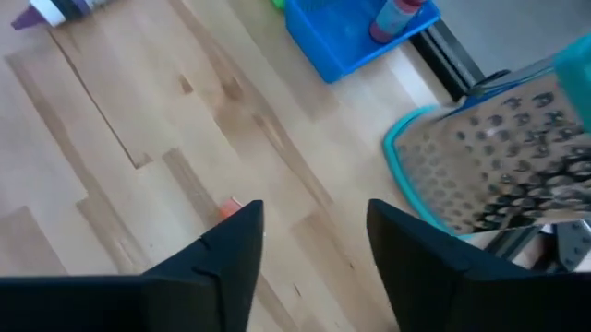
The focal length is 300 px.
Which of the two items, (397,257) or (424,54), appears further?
(424,54)

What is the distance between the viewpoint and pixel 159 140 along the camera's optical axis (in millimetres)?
291

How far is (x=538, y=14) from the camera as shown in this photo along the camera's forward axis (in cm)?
173.5

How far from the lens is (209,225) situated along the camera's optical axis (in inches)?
11.12

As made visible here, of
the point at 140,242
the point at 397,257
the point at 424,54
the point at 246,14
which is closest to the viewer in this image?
the point at 397,257

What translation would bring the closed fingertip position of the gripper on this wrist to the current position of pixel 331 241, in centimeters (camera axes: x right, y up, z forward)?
(2.7, -5.8, 19.5)

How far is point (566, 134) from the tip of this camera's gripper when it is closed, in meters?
0.181

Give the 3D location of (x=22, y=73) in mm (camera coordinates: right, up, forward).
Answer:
(-253, 86, 277)

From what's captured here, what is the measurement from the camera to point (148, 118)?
11.55 inches

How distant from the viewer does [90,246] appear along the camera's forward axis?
0.257 m

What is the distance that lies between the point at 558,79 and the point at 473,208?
132 mm

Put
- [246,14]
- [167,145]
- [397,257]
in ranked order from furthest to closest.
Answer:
[246,14] > [167,145] > [397,257]

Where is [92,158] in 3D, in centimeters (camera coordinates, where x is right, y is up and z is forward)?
(-18.5, 0.7, 27.4)

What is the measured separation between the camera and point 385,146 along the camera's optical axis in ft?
1.103

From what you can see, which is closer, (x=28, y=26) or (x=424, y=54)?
(x=28, y=26)

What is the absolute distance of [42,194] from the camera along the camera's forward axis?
10.16 inches

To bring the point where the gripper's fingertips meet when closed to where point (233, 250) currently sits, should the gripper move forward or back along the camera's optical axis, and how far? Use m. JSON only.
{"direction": "back", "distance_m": 0.040}

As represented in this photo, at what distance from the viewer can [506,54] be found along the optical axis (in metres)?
1.604

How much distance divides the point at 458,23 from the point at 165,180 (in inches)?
71.14

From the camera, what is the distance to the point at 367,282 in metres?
0.301

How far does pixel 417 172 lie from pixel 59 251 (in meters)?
0.338

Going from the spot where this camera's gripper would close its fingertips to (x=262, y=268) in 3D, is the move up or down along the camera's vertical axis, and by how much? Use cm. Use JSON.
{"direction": "down", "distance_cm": 7.9}

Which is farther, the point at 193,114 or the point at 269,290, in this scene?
the point at 193,114

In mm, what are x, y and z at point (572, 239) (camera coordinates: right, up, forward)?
(312, -83, 335)

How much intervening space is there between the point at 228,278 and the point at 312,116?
281mm

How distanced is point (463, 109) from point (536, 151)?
0.063m

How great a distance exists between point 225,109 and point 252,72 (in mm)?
53
